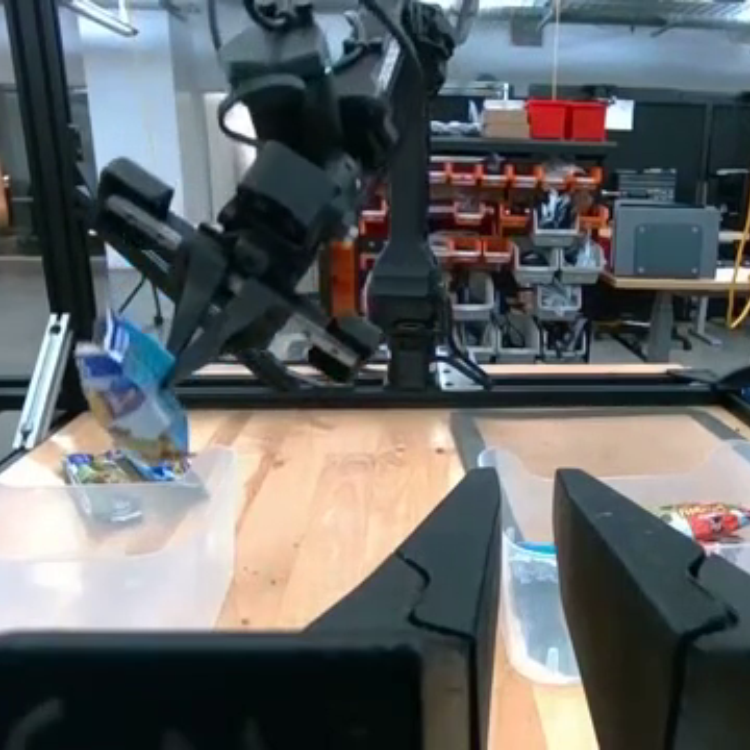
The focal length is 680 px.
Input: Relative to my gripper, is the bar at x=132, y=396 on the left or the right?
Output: left
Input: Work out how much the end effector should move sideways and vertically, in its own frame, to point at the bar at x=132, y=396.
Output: left 18.4 cm, down 7.8 cm
